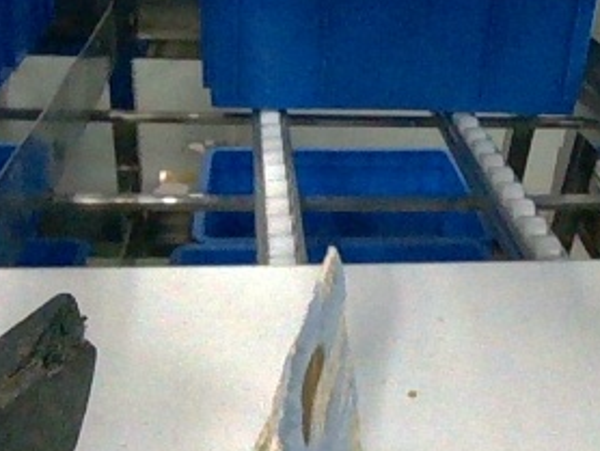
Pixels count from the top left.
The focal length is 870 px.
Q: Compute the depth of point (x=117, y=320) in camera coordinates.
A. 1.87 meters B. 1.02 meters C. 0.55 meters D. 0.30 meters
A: C
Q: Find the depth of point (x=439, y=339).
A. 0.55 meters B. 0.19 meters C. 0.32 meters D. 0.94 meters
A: A
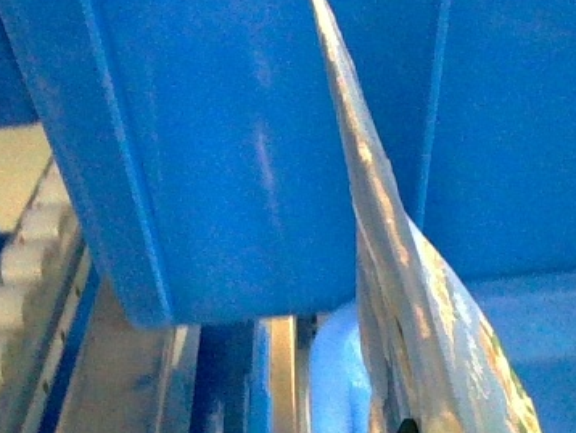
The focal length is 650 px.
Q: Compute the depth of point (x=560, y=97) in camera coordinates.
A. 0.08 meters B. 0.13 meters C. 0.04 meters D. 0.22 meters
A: D
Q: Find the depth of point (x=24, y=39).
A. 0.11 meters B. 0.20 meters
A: B
